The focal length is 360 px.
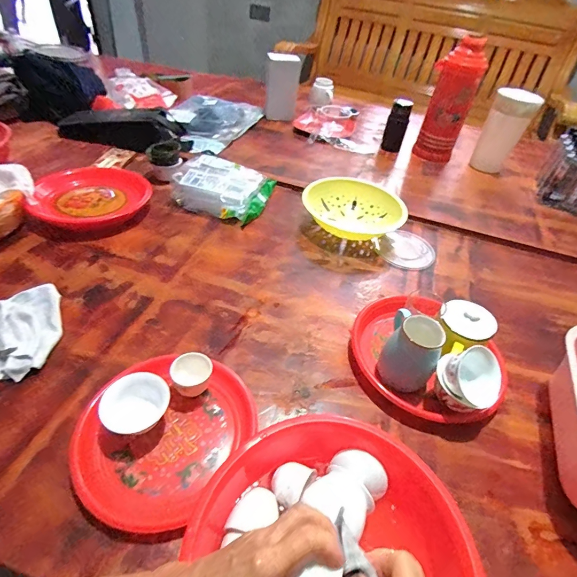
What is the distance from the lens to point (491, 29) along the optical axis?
2173 mm

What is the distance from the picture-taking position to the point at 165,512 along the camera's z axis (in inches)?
16.58

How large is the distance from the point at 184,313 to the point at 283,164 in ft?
2.174

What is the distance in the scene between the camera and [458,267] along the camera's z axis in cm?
82.1

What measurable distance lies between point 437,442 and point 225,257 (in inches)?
20.52

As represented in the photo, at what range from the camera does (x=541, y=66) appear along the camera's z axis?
215.8 centimetres

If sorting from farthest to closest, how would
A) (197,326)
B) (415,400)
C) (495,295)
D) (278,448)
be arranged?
(495,295)
(197,326)
(415,400)
(278,448)

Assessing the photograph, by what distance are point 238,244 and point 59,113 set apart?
0.923 metres

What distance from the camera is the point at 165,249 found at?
0.773 metres

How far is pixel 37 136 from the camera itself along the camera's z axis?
1.085 meters

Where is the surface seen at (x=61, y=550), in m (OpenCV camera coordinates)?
(-0.250, 0.288, 0.394)

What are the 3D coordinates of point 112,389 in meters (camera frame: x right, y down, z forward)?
(-0.235, 0.135, 0.478)

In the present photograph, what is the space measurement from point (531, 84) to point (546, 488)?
8.451 feet

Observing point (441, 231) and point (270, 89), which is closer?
point (441, 231)

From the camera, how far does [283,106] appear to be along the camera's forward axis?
134.3cm

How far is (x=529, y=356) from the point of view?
2.124ft

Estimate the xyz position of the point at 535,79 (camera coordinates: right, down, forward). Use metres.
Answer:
(1.512, -1.283, 2.199)

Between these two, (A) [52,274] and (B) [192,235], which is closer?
(A) [52,274]

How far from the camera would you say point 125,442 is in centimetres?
47.6

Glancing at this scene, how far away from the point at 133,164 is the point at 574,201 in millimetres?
1253

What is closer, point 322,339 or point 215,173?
point 322,339

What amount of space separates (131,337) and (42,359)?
0.128 meters

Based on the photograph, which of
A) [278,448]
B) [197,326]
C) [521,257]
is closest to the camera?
[278,448]
